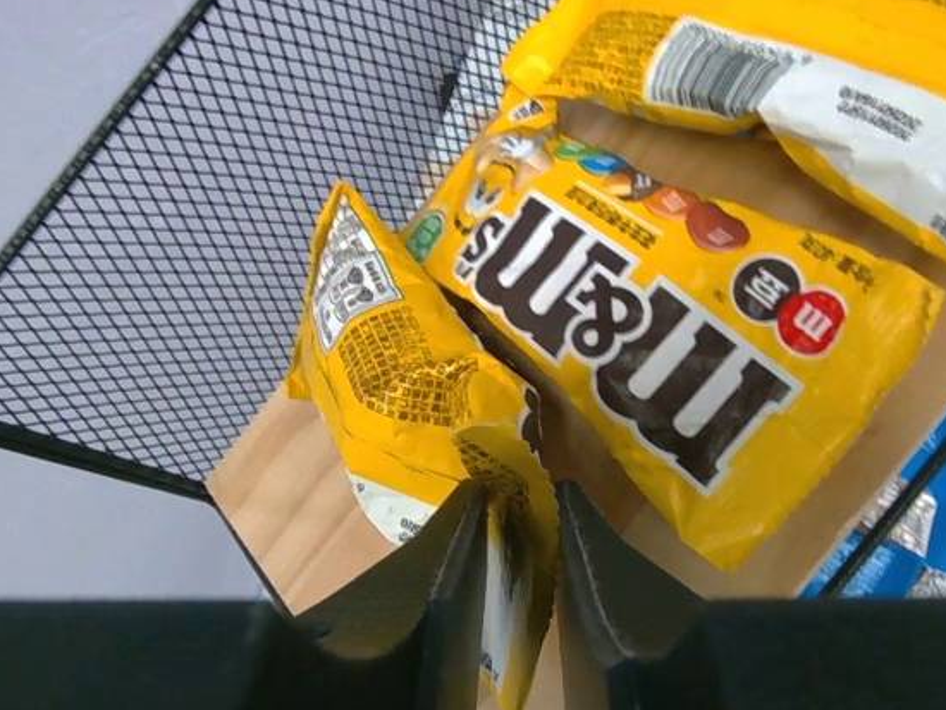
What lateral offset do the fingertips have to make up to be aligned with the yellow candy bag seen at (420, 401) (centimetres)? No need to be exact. 2 cm left
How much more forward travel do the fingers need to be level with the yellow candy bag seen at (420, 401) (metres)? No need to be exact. 0.01 m
